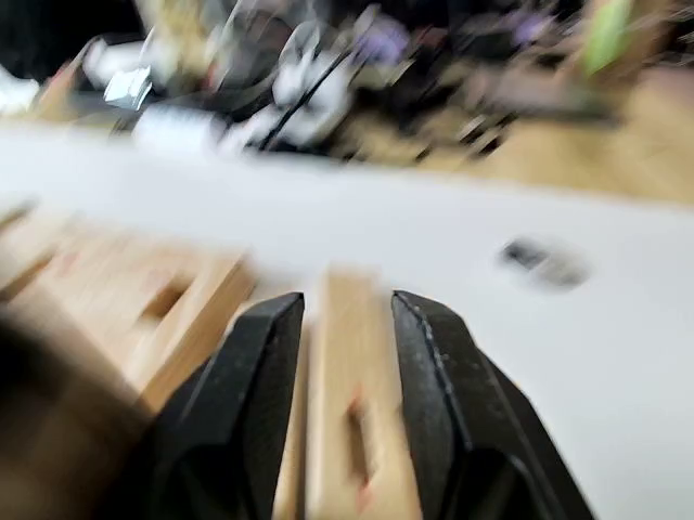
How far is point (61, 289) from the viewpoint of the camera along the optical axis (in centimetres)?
17.8

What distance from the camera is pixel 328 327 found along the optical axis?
0.172 metres

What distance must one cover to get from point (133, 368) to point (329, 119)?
1.244ft

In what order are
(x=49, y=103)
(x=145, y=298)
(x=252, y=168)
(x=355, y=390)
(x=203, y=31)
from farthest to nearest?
1. (x=49, y=103)
2. (x=203, y=31)
3. (x=252, y=168)
4. (x=145, y=298)
5. (x=355, y=390)

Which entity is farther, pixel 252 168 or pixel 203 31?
pixel 203 31

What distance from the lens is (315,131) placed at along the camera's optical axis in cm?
39.6

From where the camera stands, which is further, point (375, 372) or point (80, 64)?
point (80, 64)

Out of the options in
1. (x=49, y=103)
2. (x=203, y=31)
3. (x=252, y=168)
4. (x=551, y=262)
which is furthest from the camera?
(x=49, y=103)

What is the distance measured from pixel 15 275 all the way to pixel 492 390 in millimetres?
253

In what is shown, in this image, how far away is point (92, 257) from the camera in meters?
0.200

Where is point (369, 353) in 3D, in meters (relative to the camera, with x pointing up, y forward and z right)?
(-0.037, 0.161, 0.011)

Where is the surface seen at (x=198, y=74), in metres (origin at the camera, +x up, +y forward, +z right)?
(0.279, 0.448, -0.201)

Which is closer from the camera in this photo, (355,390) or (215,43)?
(355,390)

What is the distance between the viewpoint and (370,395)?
0.146 meters

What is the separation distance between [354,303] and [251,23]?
1.569ft

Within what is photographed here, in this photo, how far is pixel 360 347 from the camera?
16.4cm

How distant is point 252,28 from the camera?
45.8 cm

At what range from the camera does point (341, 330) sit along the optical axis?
171mm

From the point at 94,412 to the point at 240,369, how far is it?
23mm

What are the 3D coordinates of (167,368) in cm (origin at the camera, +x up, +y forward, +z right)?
(-4.1, 15.0, -8.1)

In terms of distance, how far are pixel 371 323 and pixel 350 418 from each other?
53 mm

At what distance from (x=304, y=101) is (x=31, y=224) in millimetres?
326

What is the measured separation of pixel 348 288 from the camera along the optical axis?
193 millimetres
